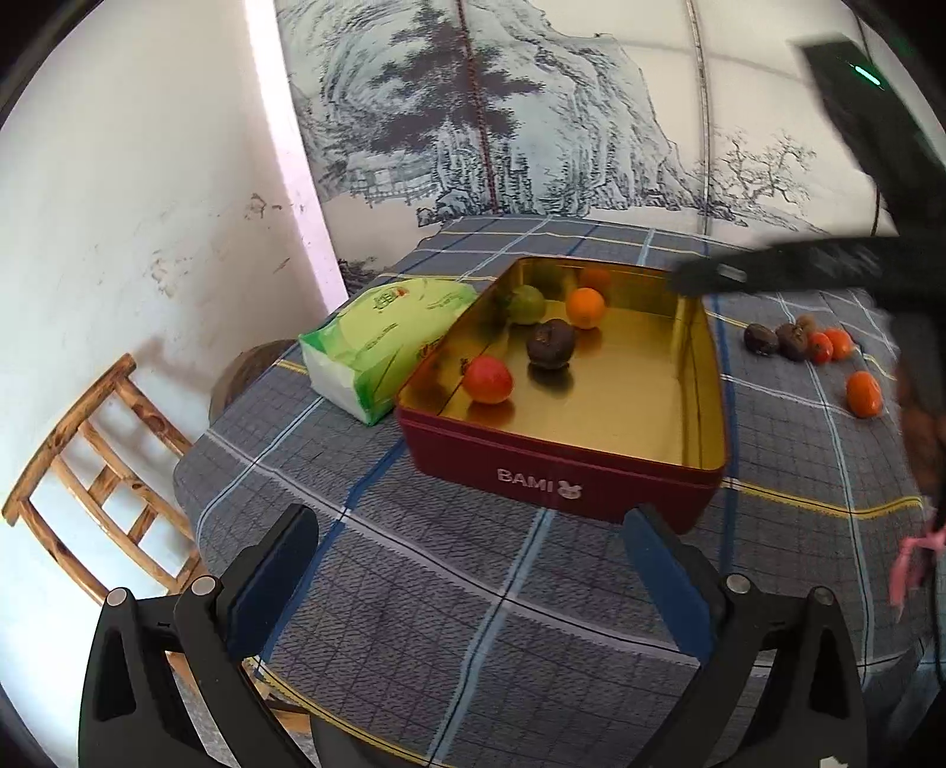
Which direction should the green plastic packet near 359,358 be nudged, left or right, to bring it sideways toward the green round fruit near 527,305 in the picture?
right
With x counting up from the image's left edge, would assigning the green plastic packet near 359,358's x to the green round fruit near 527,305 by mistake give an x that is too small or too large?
too small
